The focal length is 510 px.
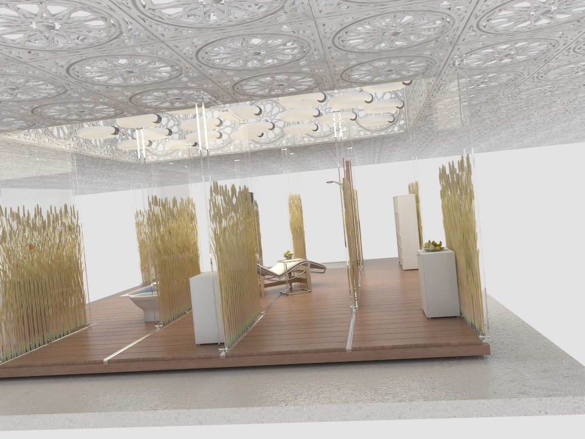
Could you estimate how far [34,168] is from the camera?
624cm

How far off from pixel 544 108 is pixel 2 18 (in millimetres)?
8780

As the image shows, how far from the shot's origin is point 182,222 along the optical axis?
298 inches

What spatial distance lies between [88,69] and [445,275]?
4.21 m

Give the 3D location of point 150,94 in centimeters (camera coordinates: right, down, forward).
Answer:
(-159, -140, 566)

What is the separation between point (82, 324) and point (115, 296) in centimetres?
310

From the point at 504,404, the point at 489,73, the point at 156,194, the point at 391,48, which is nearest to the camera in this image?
the point at 504,404

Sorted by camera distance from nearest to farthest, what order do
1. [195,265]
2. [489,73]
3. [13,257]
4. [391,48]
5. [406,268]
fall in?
[391,48]
[13,257]
[489,73]
[195,265]
[406,268]

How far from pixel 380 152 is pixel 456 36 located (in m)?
9.76

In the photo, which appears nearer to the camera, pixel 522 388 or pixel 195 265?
pixel 522 388

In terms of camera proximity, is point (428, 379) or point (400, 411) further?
point (428, 379)

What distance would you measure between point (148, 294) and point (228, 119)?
301cm

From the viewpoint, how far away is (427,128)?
10.4 metres

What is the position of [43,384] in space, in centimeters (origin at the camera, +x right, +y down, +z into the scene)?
(-250, 166, 509)

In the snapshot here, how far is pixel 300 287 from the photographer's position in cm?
892

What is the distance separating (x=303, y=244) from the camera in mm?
11132

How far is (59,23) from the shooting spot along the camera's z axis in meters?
3.55

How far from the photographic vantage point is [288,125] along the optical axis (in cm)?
1129

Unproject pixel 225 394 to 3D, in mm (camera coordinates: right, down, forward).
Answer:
(-574, 1493, 4335)

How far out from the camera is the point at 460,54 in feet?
17.1

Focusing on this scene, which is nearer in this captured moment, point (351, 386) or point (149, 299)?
point (351, 386)

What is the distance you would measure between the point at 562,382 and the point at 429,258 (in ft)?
6.59

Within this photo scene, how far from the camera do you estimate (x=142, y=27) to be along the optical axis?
148 inches
